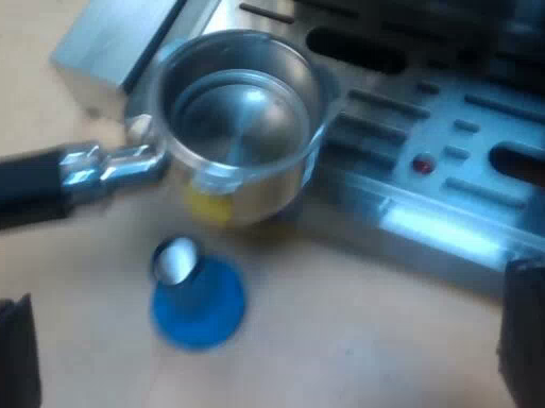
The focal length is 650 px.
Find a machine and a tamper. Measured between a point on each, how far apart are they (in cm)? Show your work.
Machine: at (435, 128), depth ≈ 32.4 cm
Tamper: at (199, 300), depth ≈ 31.2 cm
Offset in the image plane ≈ 14.4 cm
Depth offset = 32.4 - 31.2 = 1.2 cm
Distance = sqrt(offset in the image plane^2 + depth offset^2) = sqrt(14.4^2 + 1.2^2) = 14.4 cm
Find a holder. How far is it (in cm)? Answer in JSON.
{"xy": [241, 128], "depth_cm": 23.3}
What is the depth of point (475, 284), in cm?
32.0
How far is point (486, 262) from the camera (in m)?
0.294
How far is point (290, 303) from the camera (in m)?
0.349
